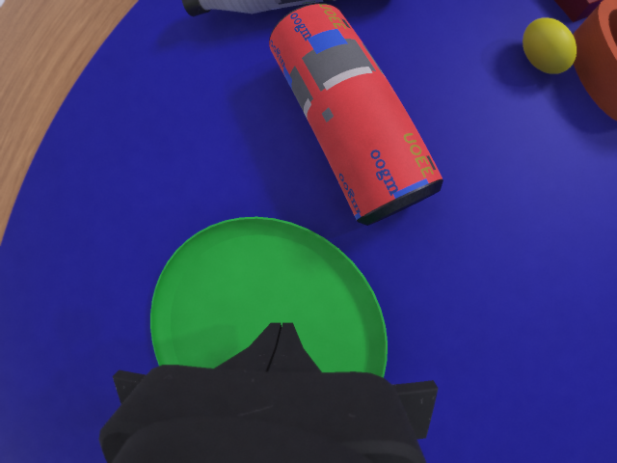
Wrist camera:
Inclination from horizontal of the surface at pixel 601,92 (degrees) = 90 degrees
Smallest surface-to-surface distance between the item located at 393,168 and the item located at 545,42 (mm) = 114mm
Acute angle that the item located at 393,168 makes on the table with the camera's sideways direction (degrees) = 65 degrees
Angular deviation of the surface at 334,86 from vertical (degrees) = 76 degrees
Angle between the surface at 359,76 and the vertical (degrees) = 72 degrees
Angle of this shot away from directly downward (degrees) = 11 degrees
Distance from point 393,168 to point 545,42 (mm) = 152mm
